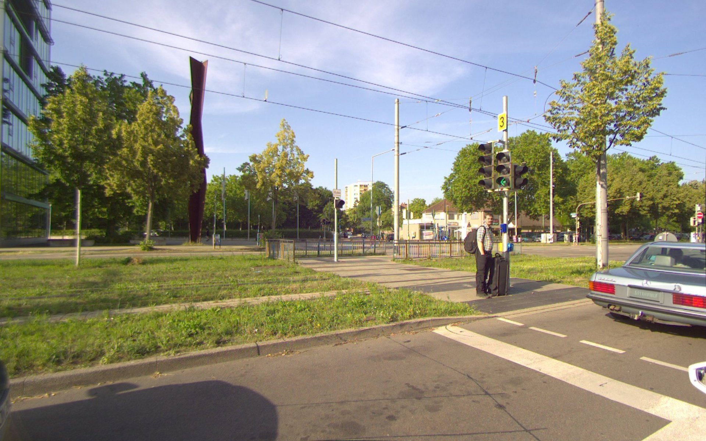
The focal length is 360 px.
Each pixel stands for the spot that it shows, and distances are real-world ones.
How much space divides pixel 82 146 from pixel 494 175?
1331 cm

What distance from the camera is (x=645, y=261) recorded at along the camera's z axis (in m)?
5.86

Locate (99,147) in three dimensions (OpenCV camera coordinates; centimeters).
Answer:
(-909, -259, 1285)

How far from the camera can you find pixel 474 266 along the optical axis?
24.8 ft

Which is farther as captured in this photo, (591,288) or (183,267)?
(183,267)

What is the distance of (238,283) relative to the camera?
8308 millimetres

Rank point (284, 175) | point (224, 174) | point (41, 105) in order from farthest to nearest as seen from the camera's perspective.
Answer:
point (224, 174)
point (284, 175)
point (41, 105)

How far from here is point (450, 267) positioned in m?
12.8

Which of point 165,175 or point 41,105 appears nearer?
point 41,105

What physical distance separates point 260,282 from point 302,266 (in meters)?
3.94

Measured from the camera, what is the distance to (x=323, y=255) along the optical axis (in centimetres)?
1854

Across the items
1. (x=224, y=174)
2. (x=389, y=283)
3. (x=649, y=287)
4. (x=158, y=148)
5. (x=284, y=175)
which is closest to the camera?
(x=649, y=287)

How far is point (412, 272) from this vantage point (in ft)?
36.9

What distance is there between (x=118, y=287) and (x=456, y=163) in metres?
56.1

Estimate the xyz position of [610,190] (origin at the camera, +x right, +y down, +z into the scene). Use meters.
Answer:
(35.20, -4.35, 49.94)

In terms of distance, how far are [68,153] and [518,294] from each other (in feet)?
45.7

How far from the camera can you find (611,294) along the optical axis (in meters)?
5.03

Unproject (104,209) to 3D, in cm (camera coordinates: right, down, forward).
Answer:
(-2254, -121, 3253)

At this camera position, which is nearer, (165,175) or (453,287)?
(453,287)

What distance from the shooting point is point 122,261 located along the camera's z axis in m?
14.0

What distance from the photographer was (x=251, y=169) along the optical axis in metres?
31.0

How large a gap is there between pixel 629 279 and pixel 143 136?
27.7 m

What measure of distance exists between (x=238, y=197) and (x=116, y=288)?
55.5 metres
